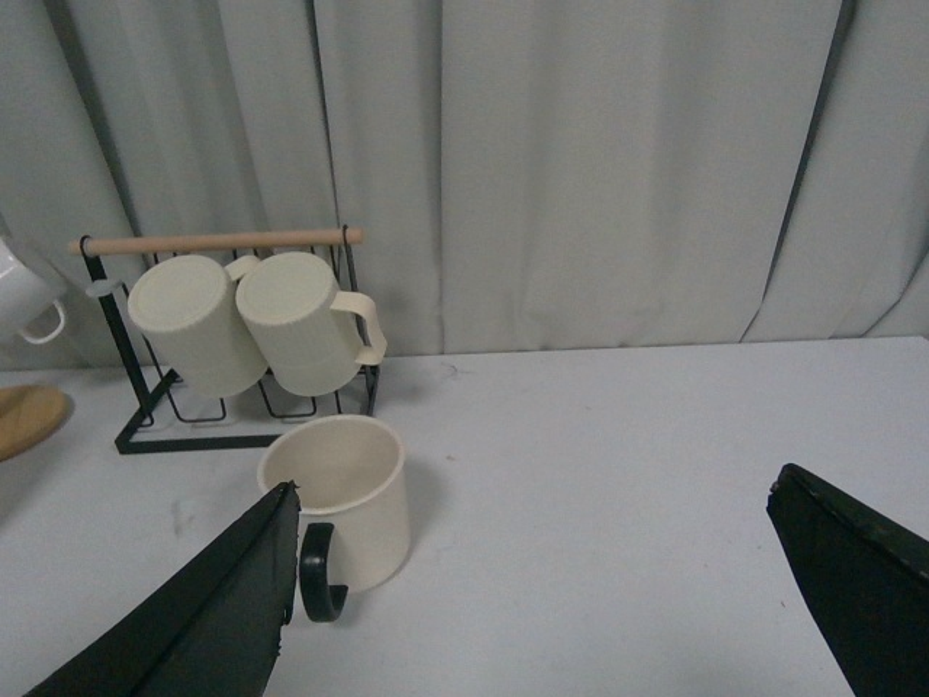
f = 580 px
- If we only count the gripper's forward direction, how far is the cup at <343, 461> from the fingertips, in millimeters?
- About 260 millimeters along the axis.
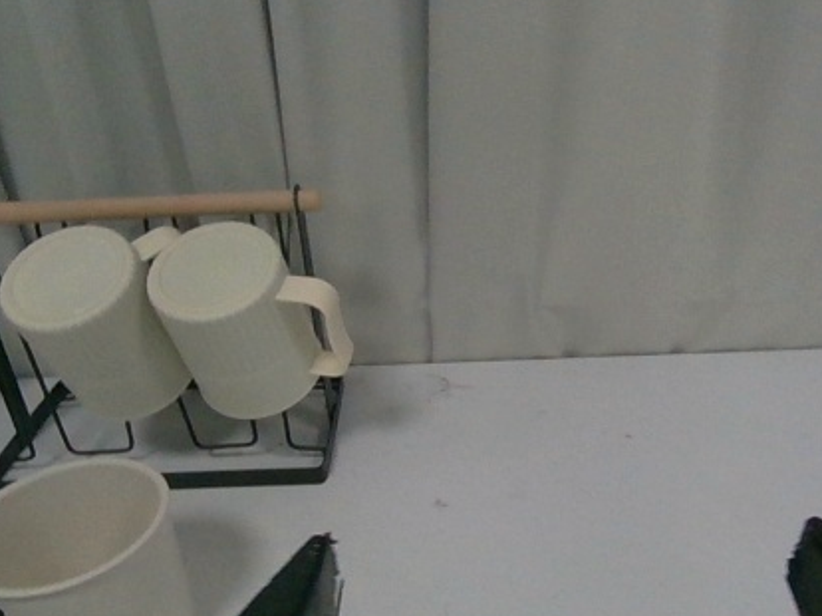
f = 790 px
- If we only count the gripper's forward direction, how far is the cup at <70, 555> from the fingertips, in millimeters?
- About 236 millimeters along the axis.
